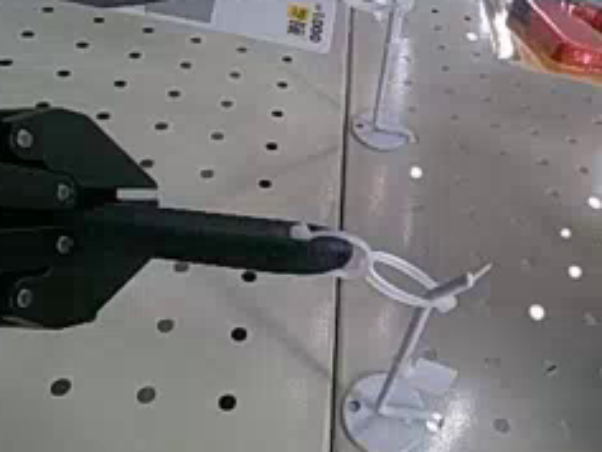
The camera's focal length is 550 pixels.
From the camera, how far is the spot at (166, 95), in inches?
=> The spot at (166, 95) lies at roughly 12.6in from the camera.
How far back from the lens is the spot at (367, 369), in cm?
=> The spot at (367, 369) appears at a camera distance of 22.9cm.
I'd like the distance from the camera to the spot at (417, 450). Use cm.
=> The distance from the camera to the spot at (417, 450) is 20.9cm.
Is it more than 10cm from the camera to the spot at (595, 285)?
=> yes
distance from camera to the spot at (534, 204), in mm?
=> The spot at (534, 204) sits 309mm from the camera.
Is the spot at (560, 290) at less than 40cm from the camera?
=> yes
